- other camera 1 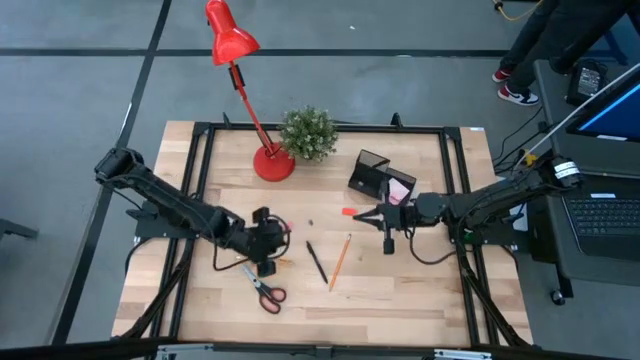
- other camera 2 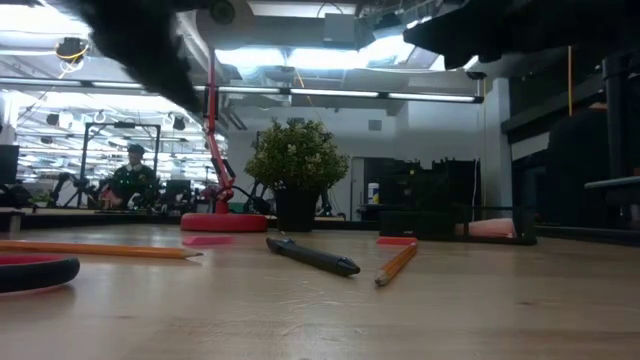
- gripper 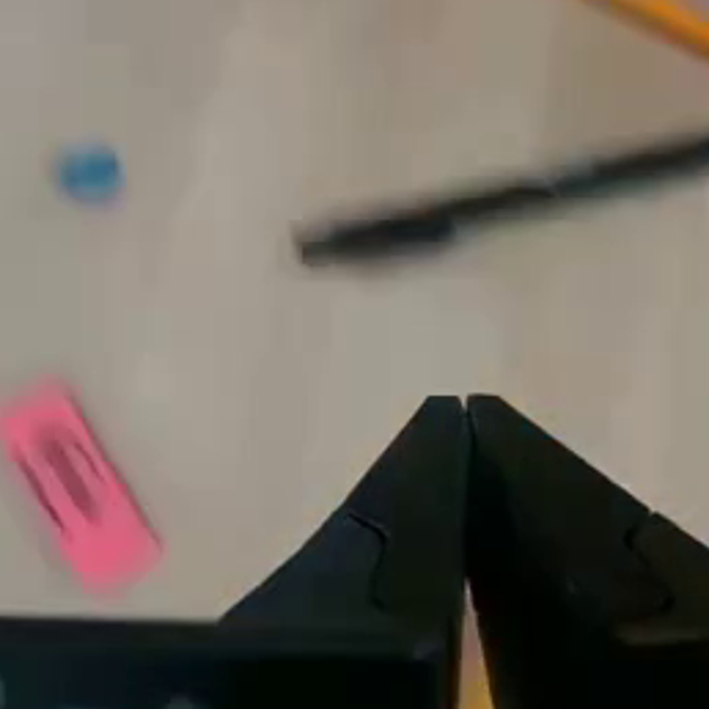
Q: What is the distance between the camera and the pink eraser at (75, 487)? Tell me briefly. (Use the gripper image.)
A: Approximately 21.3 centimetres.
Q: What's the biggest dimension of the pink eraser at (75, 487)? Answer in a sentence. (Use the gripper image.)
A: I'd put the pink eraser at (75, 487) at 5.4 centimetres.
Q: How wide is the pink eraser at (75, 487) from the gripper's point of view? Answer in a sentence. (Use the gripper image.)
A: It measures about 2.1 centimetres.
